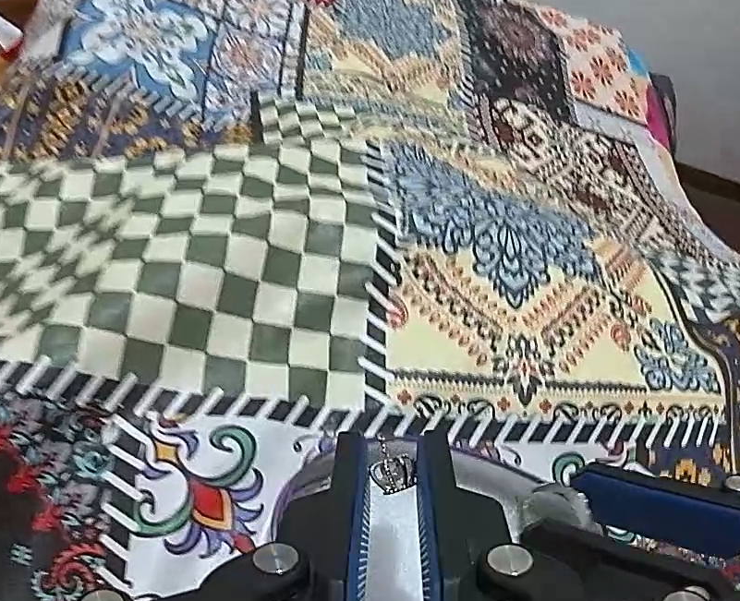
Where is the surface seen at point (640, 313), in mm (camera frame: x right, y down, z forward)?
(135, 6, 262)

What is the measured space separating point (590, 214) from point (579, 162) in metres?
0.10

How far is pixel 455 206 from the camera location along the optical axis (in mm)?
265

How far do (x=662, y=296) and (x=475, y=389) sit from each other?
0.474 feet

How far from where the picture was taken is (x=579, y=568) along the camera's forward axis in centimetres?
11.6

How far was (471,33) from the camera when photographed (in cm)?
57.6

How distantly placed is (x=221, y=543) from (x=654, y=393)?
18.3 cm

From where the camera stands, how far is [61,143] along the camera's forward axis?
32.9 centimetres

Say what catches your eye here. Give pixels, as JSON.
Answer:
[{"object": "small crown-topped ring", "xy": [391, 472]}]

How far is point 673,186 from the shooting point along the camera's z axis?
23.37 inches

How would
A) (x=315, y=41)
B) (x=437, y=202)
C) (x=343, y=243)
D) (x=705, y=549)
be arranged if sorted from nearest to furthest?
(x=705, y=549)
(x=343, y=243)
(x=437, y=202)
(x=315, y=41)

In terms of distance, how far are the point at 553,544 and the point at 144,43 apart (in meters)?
0.43

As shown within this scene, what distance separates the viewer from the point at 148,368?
17.6 centimetres

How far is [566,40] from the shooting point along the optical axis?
637mm

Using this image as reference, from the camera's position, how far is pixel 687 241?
1.609ft

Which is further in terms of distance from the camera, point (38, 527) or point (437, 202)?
point (437, 202)

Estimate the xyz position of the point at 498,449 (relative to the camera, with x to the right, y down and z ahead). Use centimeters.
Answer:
(4.8, 5.6, 20.7)

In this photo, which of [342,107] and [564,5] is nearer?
[342,107]
